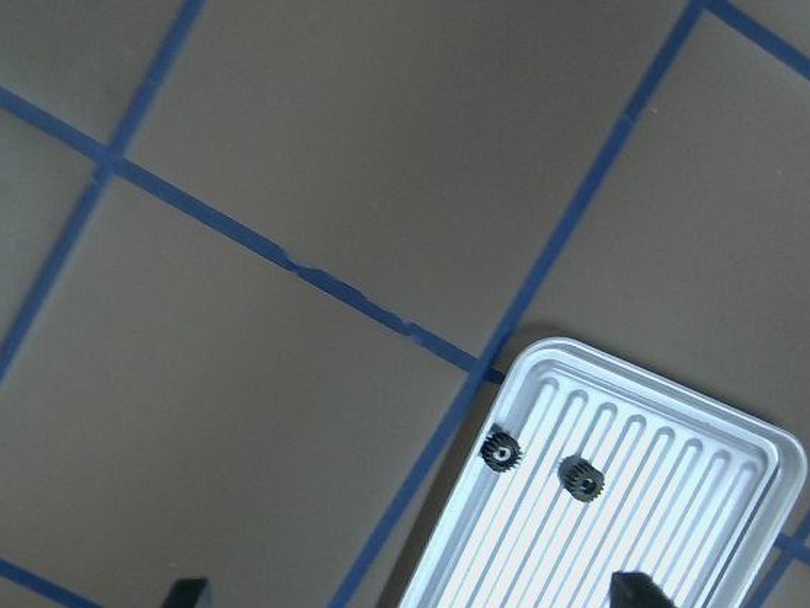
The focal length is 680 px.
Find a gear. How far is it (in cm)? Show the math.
Position in the image: (500, 451)
Edges: (487, 464), (514, 437)
Size in the image = √((514 - 487)² + (464 - 437)²) = 38 px
Real size ≈ 2.2 cm
Depth = focal length × real size / size in the image = 680 × 2.2 / 38 = 39.4 cm
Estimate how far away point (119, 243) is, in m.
0.37
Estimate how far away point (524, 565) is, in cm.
41.3
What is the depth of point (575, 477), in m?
0.40
